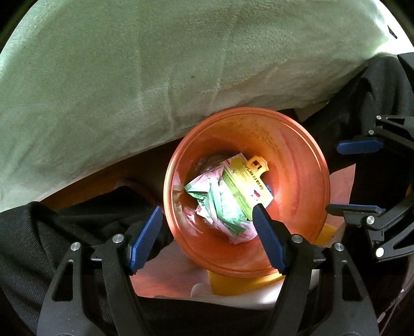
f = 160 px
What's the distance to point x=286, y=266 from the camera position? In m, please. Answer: Around 0.059 m.
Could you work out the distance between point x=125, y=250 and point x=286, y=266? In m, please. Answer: Around 0.080 m.
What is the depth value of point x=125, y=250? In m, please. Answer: Around 0.066 m.
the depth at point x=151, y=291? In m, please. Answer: Around 0.397 m.
